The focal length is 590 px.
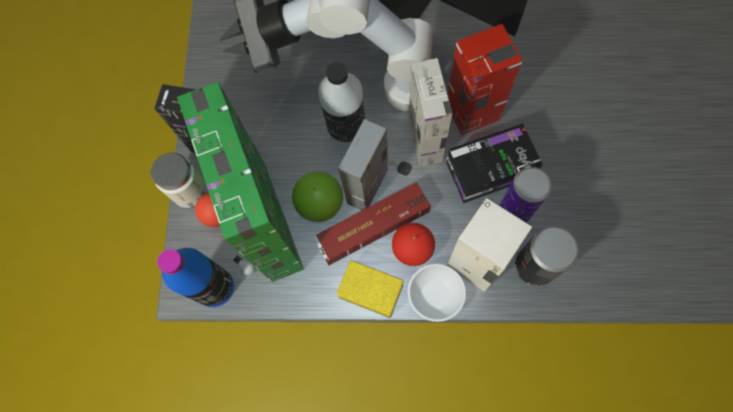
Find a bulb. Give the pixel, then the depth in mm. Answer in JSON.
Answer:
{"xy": [245, 265], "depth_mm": 934}

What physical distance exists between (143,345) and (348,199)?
3.722 feet

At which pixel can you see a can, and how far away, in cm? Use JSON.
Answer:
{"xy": [546, 256], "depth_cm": 81.7}

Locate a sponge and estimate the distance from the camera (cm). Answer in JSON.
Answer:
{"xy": [370, 288], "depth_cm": 89.7}

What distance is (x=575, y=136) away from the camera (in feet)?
3.278

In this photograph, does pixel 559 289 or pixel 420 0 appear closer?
pixel 559 289

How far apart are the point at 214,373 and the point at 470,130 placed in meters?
1.151

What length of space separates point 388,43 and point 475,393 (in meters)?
1.169

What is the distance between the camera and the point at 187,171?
905 millimetres

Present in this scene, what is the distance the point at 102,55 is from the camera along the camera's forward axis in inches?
82.27

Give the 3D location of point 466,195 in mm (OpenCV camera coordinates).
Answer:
(158, -16, 935)

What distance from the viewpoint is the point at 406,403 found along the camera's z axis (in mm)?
1696

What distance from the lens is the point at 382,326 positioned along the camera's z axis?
5.787 ft

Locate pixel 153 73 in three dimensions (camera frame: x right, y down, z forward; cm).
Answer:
(-73.9, -45.8, 205.8)

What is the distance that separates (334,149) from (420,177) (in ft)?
0.507

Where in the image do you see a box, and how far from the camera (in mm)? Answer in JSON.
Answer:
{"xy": [491, 162], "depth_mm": 924}

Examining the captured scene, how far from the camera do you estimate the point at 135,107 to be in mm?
2021

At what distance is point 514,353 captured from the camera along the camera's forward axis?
5.656 feet

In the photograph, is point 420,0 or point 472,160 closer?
point 472,160

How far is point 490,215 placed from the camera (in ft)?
2.546

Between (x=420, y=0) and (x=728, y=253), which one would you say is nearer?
(x=728, y=253)
